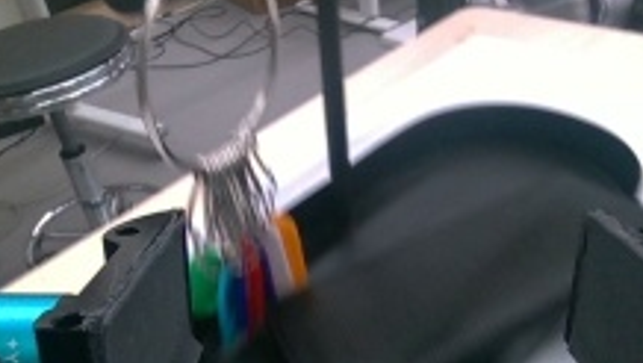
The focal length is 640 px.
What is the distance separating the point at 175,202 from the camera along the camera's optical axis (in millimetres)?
471

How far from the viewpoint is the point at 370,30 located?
7.695 ft

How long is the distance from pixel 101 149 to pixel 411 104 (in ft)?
5.002

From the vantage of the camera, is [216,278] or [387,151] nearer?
[216,278]

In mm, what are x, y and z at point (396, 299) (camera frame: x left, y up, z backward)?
(-35, -56, -297)

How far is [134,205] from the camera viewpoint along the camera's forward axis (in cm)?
145.5

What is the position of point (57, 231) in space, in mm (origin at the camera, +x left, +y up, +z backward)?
(586, -113, -1420)

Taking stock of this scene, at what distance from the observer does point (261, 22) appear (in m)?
2.569

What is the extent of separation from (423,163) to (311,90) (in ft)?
5.348

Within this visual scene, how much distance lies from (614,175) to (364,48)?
6.222 ft

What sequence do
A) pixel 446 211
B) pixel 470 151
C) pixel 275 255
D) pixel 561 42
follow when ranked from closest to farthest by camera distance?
pixel 275 255
pixel 446 211
pixel 470 151
pixel 561 42

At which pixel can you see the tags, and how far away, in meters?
(246, 281), 0.291 meters

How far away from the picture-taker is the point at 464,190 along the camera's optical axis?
417 mm

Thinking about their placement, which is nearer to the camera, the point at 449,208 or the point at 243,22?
the point at 449,208

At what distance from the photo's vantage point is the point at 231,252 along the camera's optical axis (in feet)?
0.932

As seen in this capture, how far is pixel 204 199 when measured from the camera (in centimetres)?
27.5

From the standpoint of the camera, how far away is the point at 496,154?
1.463 ft

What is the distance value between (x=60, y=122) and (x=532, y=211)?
101.1cm
